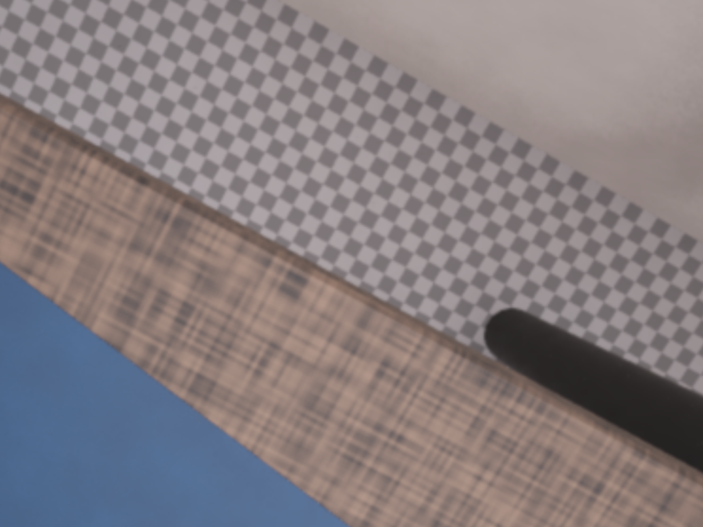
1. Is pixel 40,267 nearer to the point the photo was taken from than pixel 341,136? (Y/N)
Y.
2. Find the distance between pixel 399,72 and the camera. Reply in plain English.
108 cm, roughly.
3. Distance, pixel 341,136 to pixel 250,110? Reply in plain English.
Just about 15 cm.
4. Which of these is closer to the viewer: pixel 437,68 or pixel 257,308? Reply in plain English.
Pixel 257,308 is closer.
